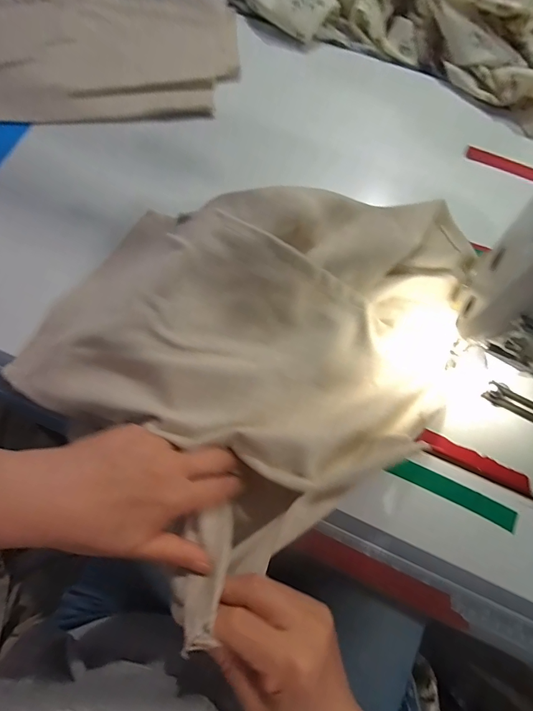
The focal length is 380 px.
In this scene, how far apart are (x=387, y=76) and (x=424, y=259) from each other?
0.808 ft

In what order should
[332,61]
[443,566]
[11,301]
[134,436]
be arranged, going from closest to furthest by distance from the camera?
[134,436], [443,566], [11,301], [332,61]

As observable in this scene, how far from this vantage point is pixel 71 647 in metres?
0.304

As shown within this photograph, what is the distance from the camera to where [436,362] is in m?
0.343

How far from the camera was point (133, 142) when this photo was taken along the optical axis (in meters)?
0.442

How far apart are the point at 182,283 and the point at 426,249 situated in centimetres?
23.3

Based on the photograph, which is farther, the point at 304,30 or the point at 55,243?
the point at 304,30

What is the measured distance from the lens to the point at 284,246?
0.307 metres

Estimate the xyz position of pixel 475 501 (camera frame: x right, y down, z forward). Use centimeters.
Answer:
(17.6, 12.4, 30.9)

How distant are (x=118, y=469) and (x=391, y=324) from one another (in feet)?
0.849

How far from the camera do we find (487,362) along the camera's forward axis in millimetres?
340

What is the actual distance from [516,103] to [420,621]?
0.598m

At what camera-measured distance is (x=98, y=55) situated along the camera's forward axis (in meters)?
0.504

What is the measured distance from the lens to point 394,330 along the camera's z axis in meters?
0.351

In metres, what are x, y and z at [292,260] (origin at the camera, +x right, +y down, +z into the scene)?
(0.022, -0.074, 0.311)

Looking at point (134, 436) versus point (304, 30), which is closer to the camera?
point (134, 436)

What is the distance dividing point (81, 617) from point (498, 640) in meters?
0.411

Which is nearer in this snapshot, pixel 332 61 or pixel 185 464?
pixel 185 464

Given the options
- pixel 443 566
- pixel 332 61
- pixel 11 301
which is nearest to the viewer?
pixel 443 566

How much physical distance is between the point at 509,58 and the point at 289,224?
1.083 ft

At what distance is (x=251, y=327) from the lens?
311mm

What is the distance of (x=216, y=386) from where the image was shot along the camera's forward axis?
303 mm

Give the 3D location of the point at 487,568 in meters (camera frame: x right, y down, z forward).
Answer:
(0.179, 0.172, 0.291)
